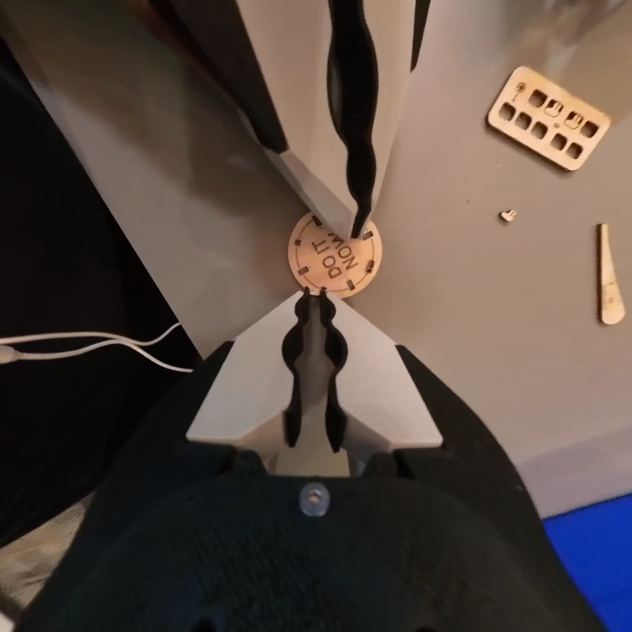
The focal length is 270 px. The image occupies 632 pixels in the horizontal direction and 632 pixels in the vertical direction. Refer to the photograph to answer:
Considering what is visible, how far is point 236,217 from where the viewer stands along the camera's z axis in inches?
5.89

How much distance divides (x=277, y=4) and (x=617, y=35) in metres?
0.164

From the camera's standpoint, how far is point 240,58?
6.4 cm

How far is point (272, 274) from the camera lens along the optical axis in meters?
0.159

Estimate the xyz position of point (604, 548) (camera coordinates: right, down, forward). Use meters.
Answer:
(0.195, 0.157, 0.179)

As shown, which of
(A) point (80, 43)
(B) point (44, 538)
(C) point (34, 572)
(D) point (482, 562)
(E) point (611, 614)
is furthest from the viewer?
(C) point (34, 572)

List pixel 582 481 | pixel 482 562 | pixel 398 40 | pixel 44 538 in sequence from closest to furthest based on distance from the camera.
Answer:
pixel 482 562 < pixel 398 40 < pixel 582 481 < pixel 44 538

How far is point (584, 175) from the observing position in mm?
136

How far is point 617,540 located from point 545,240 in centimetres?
21.1

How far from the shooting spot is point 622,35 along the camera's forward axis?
0.119 meters

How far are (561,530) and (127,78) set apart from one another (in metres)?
0.397

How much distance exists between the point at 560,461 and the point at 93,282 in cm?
32.8

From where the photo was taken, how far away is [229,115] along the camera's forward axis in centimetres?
13.4

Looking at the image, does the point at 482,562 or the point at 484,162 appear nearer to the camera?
the point at 482,562

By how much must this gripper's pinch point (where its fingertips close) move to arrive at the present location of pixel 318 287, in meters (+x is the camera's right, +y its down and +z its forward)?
(0.001, -0.003, 0.005)

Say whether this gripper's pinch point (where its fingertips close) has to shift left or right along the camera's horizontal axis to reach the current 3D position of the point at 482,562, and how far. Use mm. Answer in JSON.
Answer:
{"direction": "right", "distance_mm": 27}

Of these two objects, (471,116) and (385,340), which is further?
(471,116)

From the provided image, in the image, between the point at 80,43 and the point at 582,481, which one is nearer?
the point at 80,43

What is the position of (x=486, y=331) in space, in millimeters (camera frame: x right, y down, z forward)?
(106, 10, 165)

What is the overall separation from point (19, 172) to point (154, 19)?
0.335 feet

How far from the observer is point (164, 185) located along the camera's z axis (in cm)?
14.6

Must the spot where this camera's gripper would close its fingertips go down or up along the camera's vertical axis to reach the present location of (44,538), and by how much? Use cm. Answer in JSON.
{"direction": "down", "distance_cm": 115.3}

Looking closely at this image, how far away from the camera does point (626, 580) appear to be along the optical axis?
162mm

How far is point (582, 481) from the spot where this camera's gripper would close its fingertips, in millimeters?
245

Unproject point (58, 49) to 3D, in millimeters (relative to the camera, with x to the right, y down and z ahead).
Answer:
(-125, -129, 128)

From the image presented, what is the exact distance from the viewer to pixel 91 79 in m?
0.132

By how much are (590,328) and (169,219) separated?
25.8 centimetres
